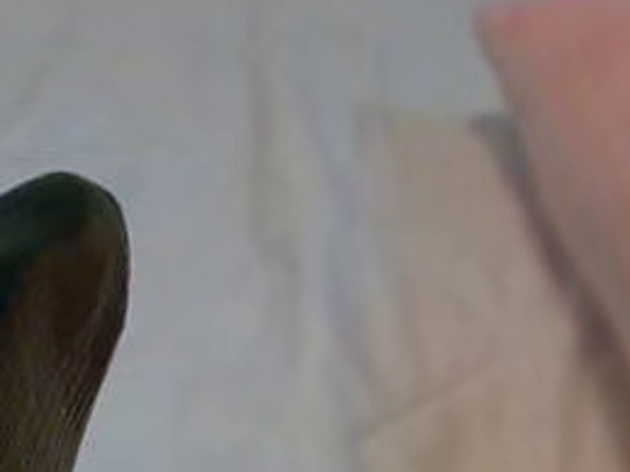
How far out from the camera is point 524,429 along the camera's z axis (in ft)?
1.213

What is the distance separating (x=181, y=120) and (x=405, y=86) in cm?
14.3

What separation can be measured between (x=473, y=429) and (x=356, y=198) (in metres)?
0.158

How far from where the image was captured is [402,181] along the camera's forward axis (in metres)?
0.510

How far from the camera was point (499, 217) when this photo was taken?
0.486 m

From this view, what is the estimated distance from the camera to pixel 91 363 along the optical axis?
0.315 ft

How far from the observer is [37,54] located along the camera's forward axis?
1.984 ft

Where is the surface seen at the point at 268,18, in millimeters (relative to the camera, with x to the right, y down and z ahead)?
(-33, -152, 688)

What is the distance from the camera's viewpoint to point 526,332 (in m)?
0.414

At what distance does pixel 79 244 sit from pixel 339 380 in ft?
0.987

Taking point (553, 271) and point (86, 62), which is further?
point (86, 62)

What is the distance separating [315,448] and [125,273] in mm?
261

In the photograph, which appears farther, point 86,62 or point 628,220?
point 86,62

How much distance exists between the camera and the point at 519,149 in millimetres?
546

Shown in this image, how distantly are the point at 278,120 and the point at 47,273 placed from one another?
0.479 m

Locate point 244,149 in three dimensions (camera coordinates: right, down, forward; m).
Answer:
(-0.037, -0.046, 0.526)

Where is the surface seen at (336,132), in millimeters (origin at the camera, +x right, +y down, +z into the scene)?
(12, -57, 549)

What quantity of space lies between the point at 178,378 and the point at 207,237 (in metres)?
0.093

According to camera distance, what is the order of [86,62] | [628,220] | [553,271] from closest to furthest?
[628,220] → [553,271] → [86,62]

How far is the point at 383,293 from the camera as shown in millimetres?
430

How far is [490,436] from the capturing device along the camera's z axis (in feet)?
1.198

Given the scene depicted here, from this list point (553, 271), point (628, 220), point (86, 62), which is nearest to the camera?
point (628, 220)
